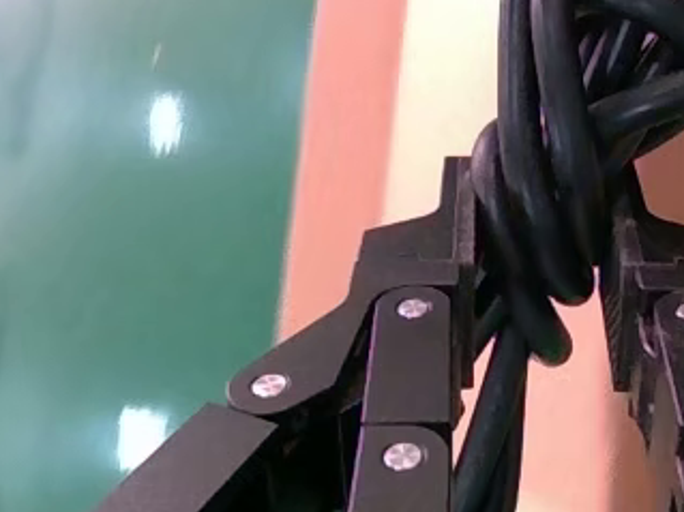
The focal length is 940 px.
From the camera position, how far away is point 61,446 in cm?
61.5

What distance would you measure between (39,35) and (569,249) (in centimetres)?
58.3

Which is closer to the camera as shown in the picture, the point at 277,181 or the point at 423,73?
the point at 423,73

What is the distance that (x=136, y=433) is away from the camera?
55.4 centimetres

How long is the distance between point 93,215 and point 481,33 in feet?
1.068

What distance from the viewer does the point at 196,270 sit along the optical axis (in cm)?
51.3

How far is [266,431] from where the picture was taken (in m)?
0.103

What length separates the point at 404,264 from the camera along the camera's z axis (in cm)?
13.4

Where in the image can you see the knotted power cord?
[605, 67]

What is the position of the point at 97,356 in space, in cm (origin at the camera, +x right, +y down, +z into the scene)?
(-14.1, 5.8, 58.6)

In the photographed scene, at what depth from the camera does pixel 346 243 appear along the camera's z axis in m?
0.419

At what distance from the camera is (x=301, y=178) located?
0.439m

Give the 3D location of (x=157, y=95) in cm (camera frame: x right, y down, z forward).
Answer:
(-10.2, -9.2, 54.4)

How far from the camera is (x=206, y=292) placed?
50.6cm

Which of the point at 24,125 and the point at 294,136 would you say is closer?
the point at 294,136

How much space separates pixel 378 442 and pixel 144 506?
0.075 feet

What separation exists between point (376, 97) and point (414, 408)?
0.315 metres
